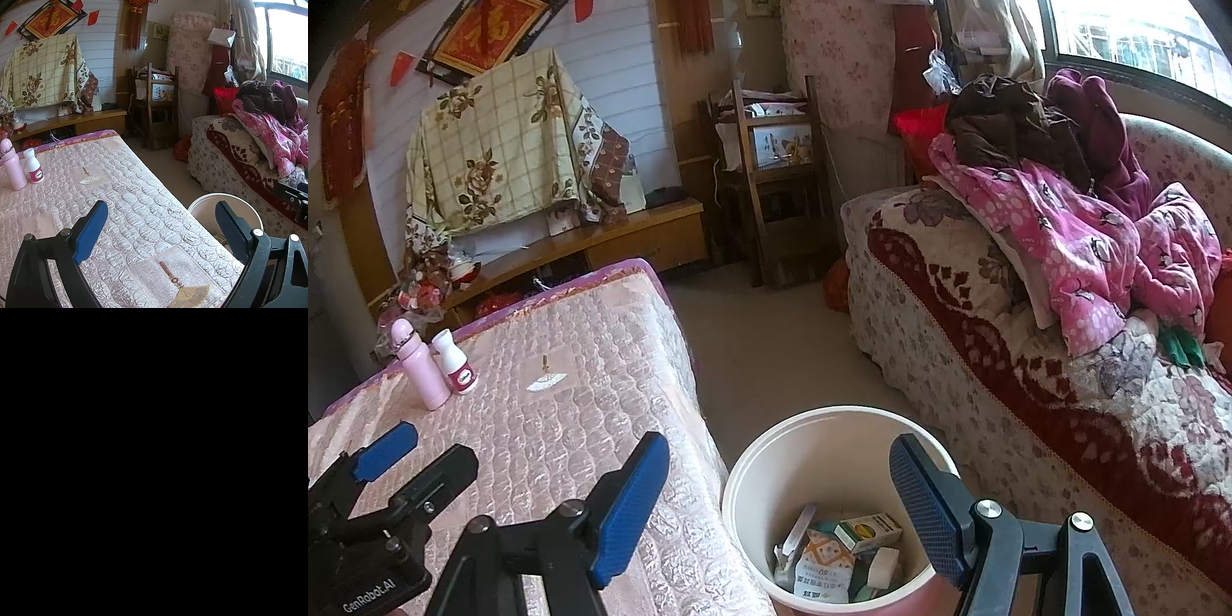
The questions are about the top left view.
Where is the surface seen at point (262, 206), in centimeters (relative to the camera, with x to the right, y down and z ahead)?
(53.3, 24.8, 53.2)

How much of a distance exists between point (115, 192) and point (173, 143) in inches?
52.39

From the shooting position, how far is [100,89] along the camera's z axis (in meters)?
1.519

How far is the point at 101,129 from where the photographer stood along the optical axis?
56.21 inches

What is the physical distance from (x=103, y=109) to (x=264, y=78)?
181.6cm

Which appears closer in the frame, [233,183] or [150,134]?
[233,183]

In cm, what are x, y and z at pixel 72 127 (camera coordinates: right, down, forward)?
(-83.7, -28.5, 131.3)

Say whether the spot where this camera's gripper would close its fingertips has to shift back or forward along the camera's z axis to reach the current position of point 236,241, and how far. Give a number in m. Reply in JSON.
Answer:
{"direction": "back", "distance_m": 0.064}

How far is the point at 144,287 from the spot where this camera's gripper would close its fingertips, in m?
0.166

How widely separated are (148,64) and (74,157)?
3.802 ft

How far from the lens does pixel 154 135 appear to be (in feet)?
4.892

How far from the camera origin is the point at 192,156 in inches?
41.59

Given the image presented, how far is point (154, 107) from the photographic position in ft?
4.807

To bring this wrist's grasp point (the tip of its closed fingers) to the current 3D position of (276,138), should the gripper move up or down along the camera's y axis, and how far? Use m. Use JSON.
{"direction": "up", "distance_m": 0.125}

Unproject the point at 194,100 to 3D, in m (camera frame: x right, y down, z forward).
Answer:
(0.470, -0.638, 1.571)

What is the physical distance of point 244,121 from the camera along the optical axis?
0.672 meters

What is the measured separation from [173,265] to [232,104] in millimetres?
864

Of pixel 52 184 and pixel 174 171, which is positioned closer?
pixel 52 184

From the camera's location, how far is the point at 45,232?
217 mm

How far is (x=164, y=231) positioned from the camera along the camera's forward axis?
0.844 feet

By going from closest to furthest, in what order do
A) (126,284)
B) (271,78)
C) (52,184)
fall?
(126,284), (52,184), (271,78)

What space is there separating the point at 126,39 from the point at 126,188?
1.802 meters

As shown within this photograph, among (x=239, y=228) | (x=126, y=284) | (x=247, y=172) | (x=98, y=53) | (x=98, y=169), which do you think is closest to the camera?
(x=239, y=228)

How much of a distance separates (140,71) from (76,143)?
116.2cm

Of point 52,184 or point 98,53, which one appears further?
point 98,53

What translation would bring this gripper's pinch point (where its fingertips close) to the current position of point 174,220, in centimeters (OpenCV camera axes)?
(3.7, 9.8, 15.4)

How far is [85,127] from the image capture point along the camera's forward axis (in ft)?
4.363
